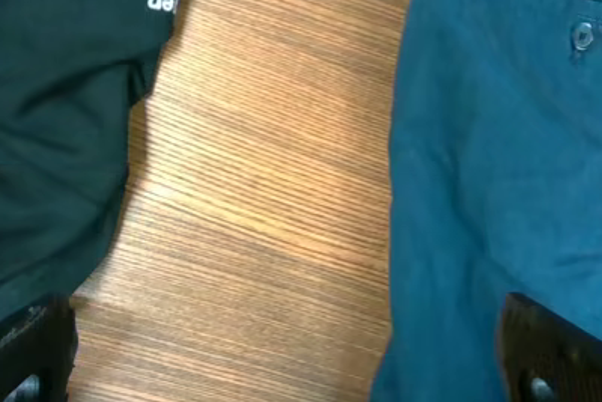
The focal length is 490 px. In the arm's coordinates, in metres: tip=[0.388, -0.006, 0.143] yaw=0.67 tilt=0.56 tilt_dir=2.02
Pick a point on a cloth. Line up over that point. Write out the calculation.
Cloth: at (581, 134)
Spot straight below the gripper: (244, 238)
Offset right in the image ≈ 0.184 m
Offset up in the image ≈ 0.057 m
Image right, in the arm's axes = (cos(yaw), sin(yaw)) = (cos(0.67), sin(0.67)) = (0.784, 0.621)
Image up, in the arm's axes = (-sin(yaw), cos(yaw)) = (-0.621, 0.784)
Move = offset right × image right + offset up × image up = 0.184 × (0.784, 0.621) + 0.057 × (-0.621, 0.784) = (0.109, 0.159) m
Goal = tip + move = (0.388, -0.006) + (0.109, 0.159) = (0.497, 0.153) m
Length of the move = √(0.109² + 0.159²) = 0.193 m
Lined up before the move (within 0.02 m)? 0.193 ≥ 0.02, so no
